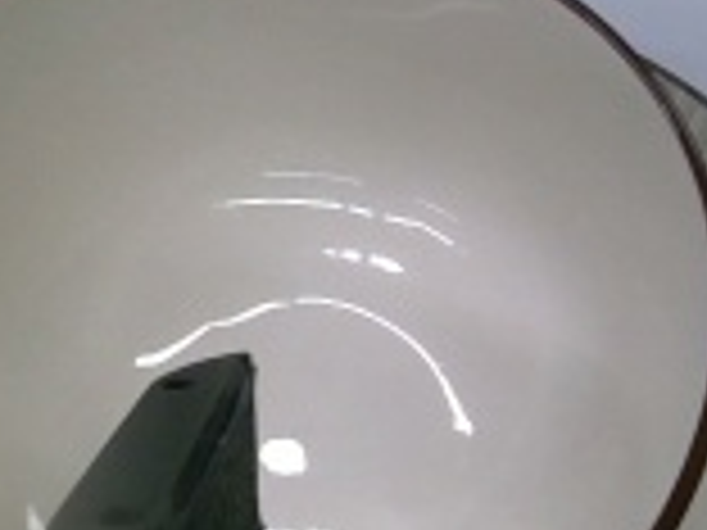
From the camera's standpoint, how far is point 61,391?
176 millimetres

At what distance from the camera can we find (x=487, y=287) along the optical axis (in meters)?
0.176

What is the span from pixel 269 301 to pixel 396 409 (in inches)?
1.28

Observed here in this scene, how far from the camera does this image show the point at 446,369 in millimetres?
174

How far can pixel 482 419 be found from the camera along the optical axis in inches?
6.61

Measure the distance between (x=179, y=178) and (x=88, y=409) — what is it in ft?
0.147

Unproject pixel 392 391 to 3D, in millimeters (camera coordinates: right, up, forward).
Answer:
(7, -23, 174)

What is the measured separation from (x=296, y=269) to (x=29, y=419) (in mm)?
55

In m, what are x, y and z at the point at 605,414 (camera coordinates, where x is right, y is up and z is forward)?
(0.040, -0.024, 0.153)

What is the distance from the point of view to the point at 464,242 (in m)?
0.179

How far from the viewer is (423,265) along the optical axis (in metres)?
0.183

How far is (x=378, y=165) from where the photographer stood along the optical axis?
18.2 cm

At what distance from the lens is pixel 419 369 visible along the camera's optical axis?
17.5 cm

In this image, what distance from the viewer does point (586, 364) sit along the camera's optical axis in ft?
0.520

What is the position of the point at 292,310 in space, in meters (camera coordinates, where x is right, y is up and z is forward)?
(-0.011, -0.009, 0.184)
